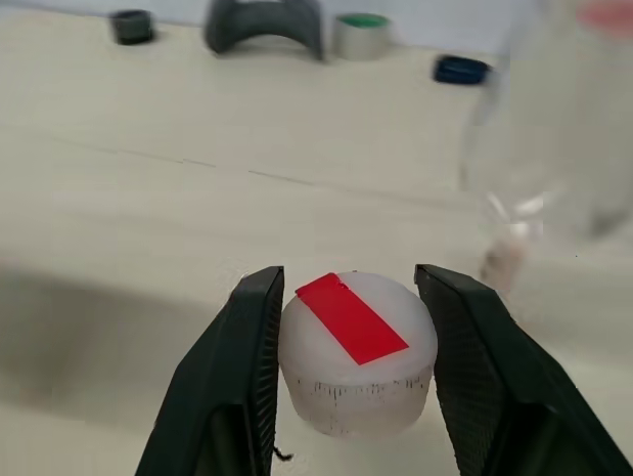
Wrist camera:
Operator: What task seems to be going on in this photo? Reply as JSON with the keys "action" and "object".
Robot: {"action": "grasping", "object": "rounded white cap-like item with a red strip"}
Operator: Guess how far the spot at pixel x=420, y=270 is from the lens. Roughly is fine.
Robot: 4 inches from the camera.
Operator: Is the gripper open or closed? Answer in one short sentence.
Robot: The gripper is closed around an object.
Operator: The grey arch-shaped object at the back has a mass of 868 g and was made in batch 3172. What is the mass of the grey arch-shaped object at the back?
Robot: 868 g
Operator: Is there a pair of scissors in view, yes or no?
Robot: No, there are no scissors.
